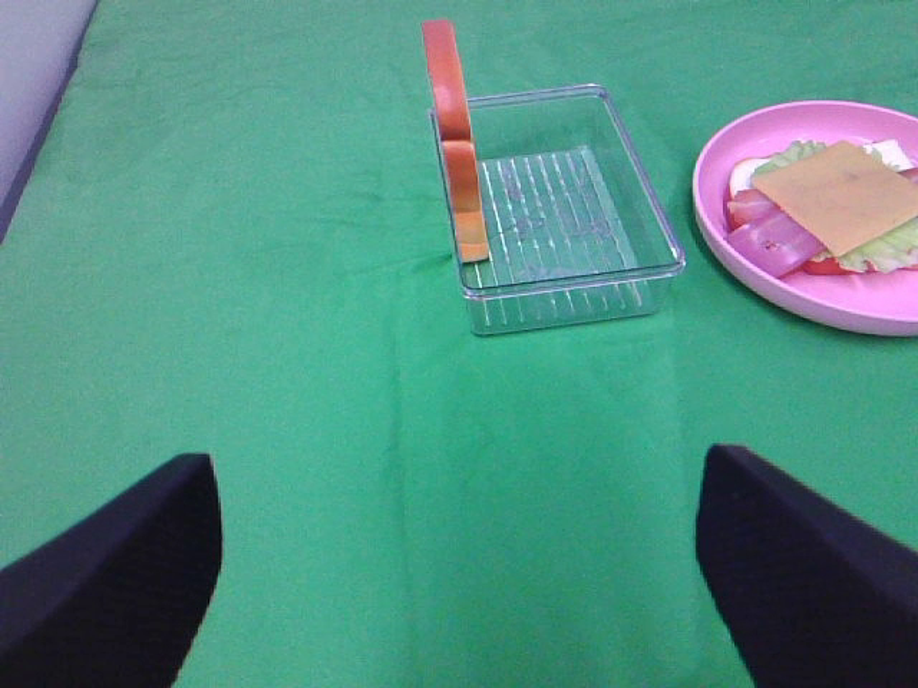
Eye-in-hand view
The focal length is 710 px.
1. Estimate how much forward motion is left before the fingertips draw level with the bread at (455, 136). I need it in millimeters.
317
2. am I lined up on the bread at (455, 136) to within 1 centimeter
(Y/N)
N
